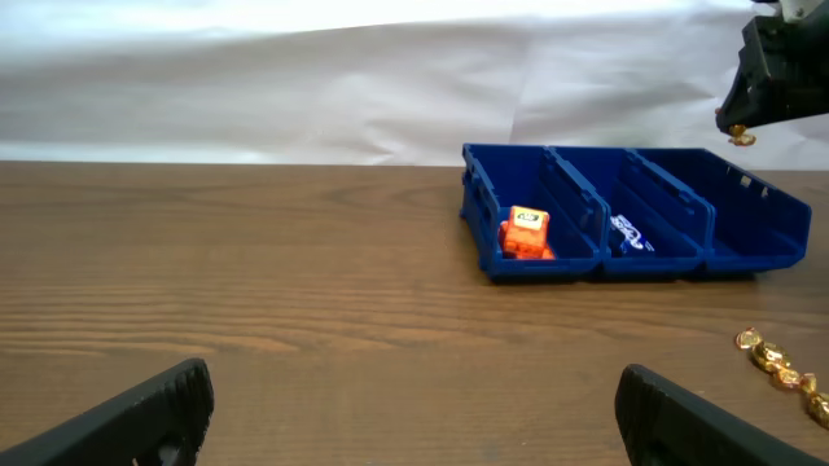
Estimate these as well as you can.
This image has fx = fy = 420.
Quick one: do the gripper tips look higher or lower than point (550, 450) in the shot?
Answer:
higher
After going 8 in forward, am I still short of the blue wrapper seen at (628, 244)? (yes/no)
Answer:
yes
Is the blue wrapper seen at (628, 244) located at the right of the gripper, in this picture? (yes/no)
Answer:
yes
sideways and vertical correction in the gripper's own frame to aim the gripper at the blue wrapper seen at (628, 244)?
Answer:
7.7 in to the right, 4.5 in down
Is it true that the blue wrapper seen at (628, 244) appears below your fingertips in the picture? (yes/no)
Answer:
no
